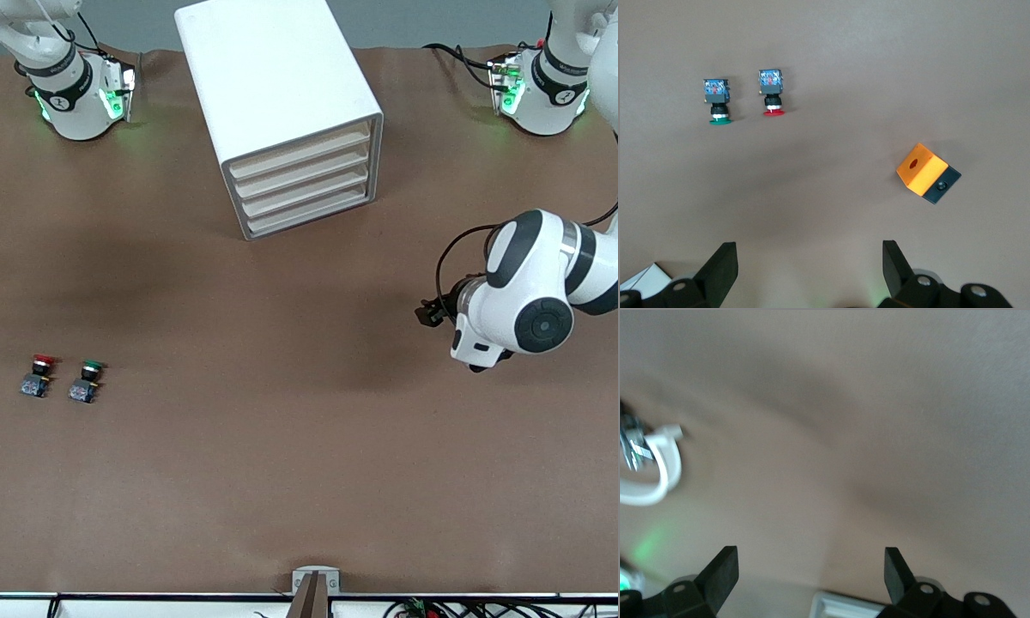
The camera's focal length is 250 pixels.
In the tool frame, the up-or-down offset from the tool line to the red button at (772,94) is 5.2 inches up.
The Euclidean distance from the gripper fingertips to the green-capped twin button at (717,103) is 14.0 inches.
Centering the tool tip on the red button at (772,94) calls for a sideways translation of 3.2 inches left.
